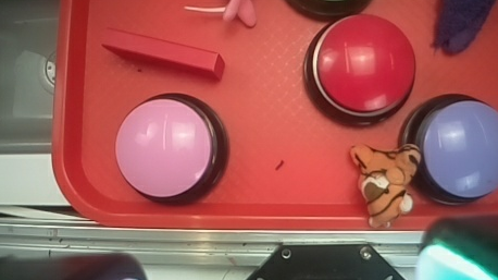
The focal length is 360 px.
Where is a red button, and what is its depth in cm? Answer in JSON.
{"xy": [361, 65], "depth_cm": 26.6}
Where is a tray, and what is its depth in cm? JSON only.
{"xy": [287, 191], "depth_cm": 29.0}
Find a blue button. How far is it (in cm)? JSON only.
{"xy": [463, 147], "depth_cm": 26.7}
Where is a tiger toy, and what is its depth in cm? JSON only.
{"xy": [385, 182], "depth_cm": 26.6}
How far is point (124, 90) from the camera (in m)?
0.290
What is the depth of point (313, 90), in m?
0.282
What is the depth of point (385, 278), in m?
0.267
